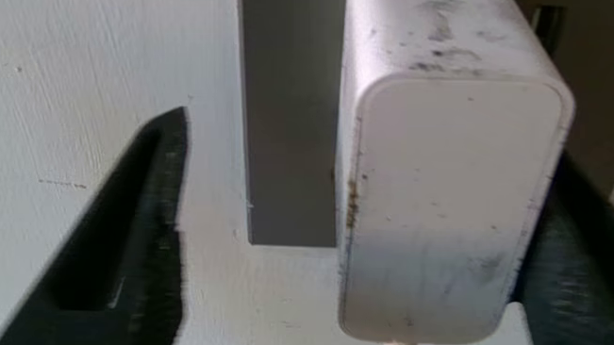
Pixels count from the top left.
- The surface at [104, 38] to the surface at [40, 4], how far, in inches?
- 0.6 in
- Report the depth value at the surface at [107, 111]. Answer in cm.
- 15.5 cm
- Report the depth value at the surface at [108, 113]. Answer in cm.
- 15.6 cm
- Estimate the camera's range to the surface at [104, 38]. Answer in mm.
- 142 mm
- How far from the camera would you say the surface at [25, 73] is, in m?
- 0.148 m
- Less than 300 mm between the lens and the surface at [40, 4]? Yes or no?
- yes
